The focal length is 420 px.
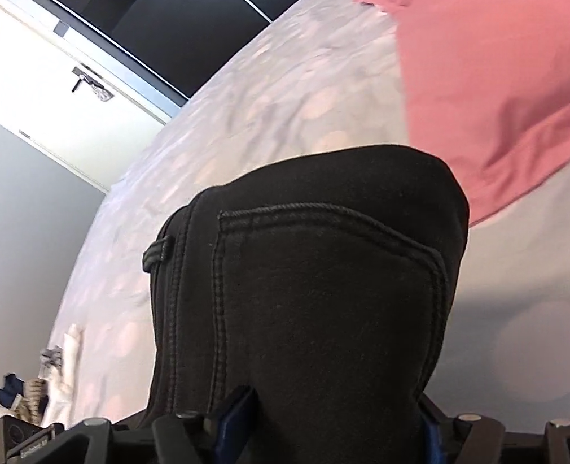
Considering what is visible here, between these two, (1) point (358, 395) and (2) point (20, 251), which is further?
(2) point (20, 251)

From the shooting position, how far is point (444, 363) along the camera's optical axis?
0.899 ft

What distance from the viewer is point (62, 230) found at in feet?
8.615

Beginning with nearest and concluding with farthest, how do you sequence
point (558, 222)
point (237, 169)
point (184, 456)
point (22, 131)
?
point (184, 456) < point (558, 222) < point (237, 169) < point (22, 131)

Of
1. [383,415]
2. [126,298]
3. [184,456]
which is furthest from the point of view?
[126,298]

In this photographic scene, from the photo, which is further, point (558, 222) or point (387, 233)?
point (558, 222)

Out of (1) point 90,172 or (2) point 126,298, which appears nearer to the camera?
(2) point 126,298

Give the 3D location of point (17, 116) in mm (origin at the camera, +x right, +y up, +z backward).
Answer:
(-1946, 903, -2551)

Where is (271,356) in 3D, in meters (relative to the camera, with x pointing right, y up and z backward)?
(-0.004, -0.036, -0.120)

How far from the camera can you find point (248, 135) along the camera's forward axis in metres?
0.838

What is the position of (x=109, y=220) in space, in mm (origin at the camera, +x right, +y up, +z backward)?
(-667, 61, -1520)

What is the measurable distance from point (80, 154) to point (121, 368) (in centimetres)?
258.6

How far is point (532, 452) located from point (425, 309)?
0.051 meters

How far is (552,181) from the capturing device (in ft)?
0.930

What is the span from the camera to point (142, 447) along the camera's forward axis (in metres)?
0.083

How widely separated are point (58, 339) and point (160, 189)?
669mm

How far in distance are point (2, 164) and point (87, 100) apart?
0.751 m

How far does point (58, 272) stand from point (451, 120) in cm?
264.7

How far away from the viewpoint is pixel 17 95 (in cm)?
243.8

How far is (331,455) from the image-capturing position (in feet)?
0.348

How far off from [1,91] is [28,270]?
4.326ft

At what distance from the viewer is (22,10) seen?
2024 millimetres

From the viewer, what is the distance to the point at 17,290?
216.0 cm
